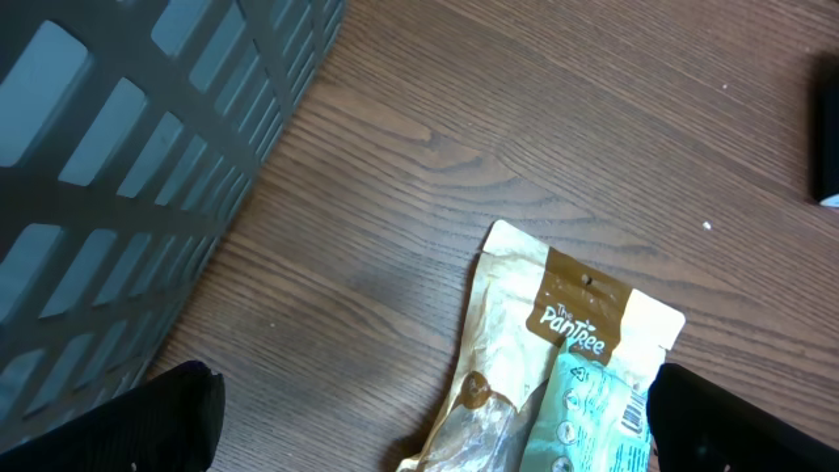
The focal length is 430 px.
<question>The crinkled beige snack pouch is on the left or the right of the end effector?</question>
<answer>right</answer>
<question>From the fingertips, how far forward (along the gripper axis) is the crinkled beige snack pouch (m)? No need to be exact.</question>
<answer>0.16</answer>
